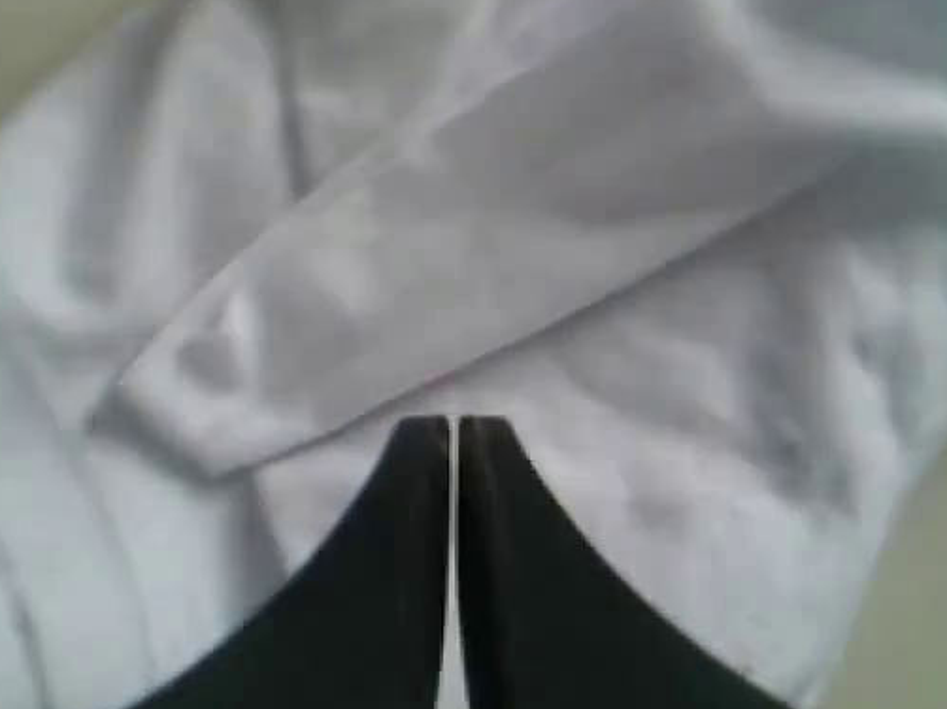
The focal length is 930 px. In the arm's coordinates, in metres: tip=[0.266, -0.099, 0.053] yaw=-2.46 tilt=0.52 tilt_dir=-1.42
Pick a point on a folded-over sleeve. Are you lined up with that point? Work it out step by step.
Folded-over sleeve: pixel (474, 232)
Going straight down, the gripper lands at: (361, 424)
Offset right in the image ≈ 0.024 m
Offset up in the image ≈ 0.040 m
Image right, in the arm's axes = (cos(yaw), sin(yaw)) = (cos(-2.46), sin(-2.46)) = (-0.777, -0.630)
Image up, in the arm's axes = (-sin(yaw), cos(yaw)) = (0.630, -0.777)
Move = offset right × image right + offset up × image up = 0.024 × (-0.777, -0.630) + 0.040 × (0.630, -0.777) = (0.007, -0.046) m
New position = tip + move = (0.266, -0.099) + (0.007, -0.046) = (0.273, -0.145) m
Length of the move = √(0.007² + (-0.046)²) = 0.047 m
Lined up (within 0.02 m)? 0.047 ≥ 0.02, so no
